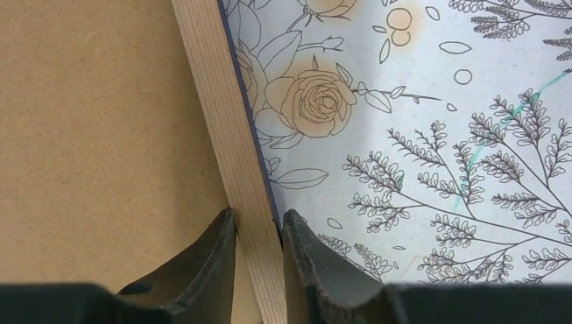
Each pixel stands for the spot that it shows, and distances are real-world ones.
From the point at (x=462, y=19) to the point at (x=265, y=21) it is 0.071 m.
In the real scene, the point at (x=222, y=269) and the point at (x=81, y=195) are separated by 0.094 m, point to point.
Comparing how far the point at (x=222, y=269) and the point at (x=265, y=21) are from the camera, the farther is the point at (x=265, y=21).
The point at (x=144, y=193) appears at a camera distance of 0.149 m.
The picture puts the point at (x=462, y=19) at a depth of 0.141 m.
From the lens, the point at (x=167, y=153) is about 0.146 m away.
